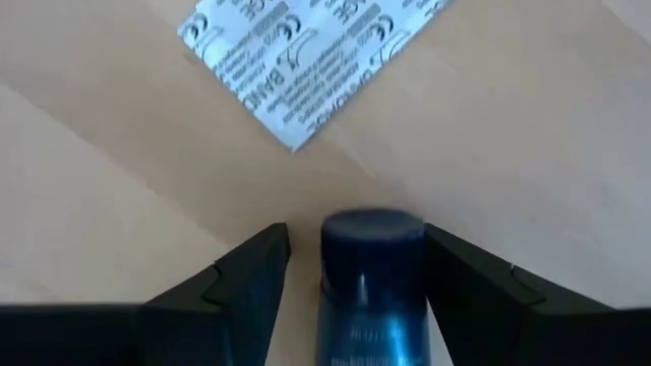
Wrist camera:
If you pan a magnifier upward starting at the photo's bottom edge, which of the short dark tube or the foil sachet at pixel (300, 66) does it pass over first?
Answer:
The short dark tube
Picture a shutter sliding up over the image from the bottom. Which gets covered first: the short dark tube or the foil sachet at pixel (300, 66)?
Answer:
The short dark tube
